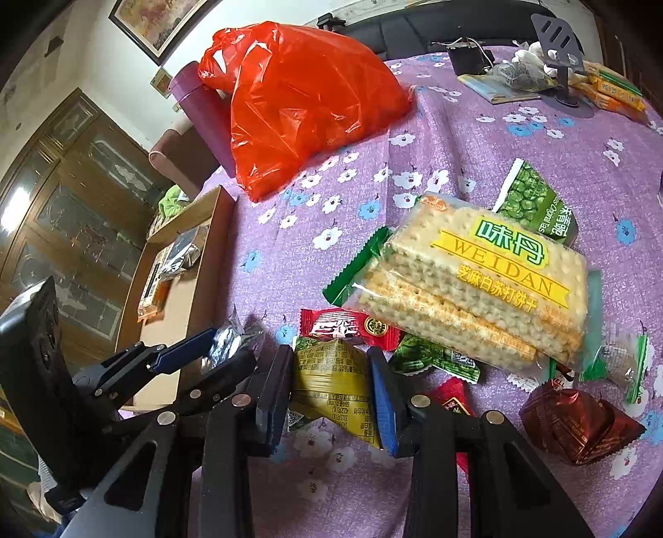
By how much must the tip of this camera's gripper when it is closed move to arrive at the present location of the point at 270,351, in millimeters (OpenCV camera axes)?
(-45, 14, 59)

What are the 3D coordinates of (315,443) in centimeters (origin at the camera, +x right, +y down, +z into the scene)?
(-0.7, 9.8, 13.7)

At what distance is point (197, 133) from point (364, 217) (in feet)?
4.574

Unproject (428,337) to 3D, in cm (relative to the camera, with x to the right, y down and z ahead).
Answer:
(4.3, 2.2, 10.2)

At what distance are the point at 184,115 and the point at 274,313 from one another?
58.03 inches

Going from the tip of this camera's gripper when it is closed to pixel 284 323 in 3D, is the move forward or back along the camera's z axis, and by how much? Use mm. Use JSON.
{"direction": "forward", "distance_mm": 65}

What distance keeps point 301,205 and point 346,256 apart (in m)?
0.098

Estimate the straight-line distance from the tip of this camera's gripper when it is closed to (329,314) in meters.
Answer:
0.037

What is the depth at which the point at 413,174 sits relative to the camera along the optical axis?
0.645 ft

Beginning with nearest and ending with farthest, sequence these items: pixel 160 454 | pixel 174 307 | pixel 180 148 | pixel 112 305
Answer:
pixel 160 454, pixel 174 307, pixel 180 148, pixel 112 305

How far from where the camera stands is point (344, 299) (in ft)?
0.386

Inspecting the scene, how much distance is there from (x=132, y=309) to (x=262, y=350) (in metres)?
0.290

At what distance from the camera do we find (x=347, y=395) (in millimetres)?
94

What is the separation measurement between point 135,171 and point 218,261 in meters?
3.345

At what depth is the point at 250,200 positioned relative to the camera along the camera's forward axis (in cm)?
31.5

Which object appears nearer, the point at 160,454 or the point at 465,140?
the point at 160,454

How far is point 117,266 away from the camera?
7.470 feet

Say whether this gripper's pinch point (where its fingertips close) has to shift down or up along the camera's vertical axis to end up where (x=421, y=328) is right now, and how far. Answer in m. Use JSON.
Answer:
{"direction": "up", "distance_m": 0.019}

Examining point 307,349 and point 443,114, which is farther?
point 443,114

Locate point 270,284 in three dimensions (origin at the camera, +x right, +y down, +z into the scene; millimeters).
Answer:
(-51, -1, 223)

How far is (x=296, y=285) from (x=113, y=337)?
129.06 inches

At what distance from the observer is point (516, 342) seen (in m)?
0.075

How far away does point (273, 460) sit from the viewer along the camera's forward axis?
14.2cm

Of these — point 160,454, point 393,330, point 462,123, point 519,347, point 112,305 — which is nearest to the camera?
point 160,454

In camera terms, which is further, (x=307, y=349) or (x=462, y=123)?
(x=462, y=123)

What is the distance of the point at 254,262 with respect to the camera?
249 mm

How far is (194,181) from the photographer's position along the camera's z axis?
1171mm
